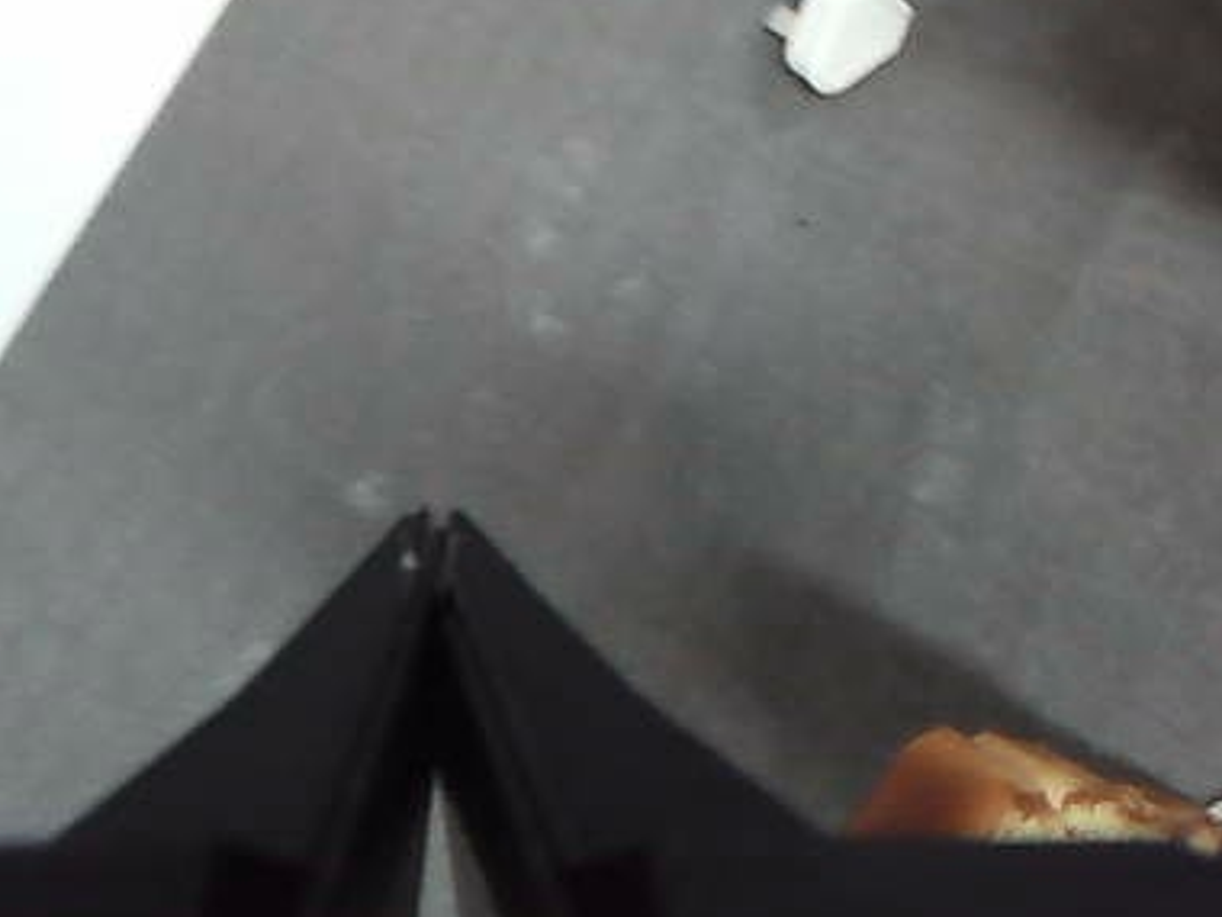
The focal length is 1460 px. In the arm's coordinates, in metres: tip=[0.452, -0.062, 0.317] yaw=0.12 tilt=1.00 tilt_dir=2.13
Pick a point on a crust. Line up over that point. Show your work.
Crust: pixel (1033, 793)
Going straight down, the gripper lands at: (1155, 910)
Gap right in the image ~ 0.005 m (measured in the arm's xy plane; from this camera angle, the point appears left of the landing spot)
Gap up in the image ~ 0.009 m
Image right, in the arm's axes = (cos(yaw), sin(yaw)) = (cos(0.12), sin(0.12)) = (0.993, 0.120)
Image up, in the arm's axes = (-sin(yaw), cos(yaw)) = (-0.120, 0.993)
Move = gap right * image right + gap up * image up = 0.005 * (0.993, 0.120) + 0.009 * (-0.120, 0.993) = (0.004, 0.010) m
Target = tip + move = (0.452, -0.062) + (0.004, 0.010) = (0.456, -0.052) m
Distance to move = sqrt(0.004**2 + 0.010**2) = 0.011 m
Lined up already (within 0.02 m)? 0.011 < 0.02, so yes
